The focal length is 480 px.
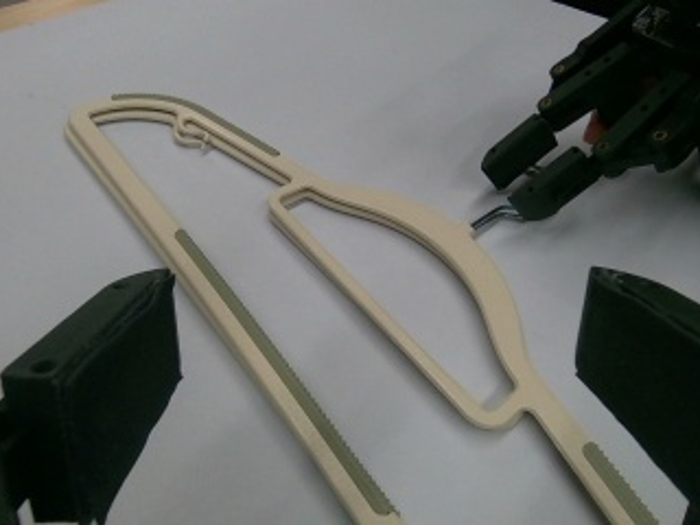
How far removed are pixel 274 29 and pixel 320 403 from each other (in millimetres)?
325

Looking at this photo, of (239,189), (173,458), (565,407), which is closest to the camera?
(173,458)

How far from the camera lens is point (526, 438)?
18.5cm

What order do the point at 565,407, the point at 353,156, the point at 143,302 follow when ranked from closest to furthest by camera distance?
the point at 143,302
the point at 565,407
the point at 353,156

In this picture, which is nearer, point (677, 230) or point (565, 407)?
point (565, 407)

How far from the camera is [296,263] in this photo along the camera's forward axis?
22.9cm

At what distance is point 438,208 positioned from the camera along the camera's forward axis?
26.5 cm

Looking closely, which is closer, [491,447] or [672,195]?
[491,447]

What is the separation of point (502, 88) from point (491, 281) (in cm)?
19.5

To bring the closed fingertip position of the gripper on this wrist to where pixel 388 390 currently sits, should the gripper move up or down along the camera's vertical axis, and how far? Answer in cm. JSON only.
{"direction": "down", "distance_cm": 4.4}

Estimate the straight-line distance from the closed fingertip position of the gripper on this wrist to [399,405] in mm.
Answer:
90

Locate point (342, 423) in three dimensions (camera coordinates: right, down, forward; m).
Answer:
(-0.003, 0.061, 0.181)

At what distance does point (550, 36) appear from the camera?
425 millimetres

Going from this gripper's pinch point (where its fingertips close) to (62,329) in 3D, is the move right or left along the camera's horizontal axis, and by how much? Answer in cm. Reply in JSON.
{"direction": "left", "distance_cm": 4.8}

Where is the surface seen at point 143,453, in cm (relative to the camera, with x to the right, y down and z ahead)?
(-7.4, 6.8, 16.5)

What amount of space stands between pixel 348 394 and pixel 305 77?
245 millimetres

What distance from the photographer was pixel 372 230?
249 millimetres

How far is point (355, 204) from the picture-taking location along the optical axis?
0.253 metres

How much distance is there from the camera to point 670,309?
0.077 meters

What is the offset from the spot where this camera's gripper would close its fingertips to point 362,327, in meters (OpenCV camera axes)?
(0.001, 0.021, 0.096)

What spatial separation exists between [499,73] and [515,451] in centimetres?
29.6

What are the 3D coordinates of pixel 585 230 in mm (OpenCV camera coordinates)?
(128, -17, 265)

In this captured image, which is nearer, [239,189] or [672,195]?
[239,189]

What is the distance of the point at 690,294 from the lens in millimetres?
241

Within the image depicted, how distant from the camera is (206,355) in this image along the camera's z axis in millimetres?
193

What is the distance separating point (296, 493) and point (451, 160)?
210mm

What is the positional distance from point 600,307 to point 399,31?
14.86 inches
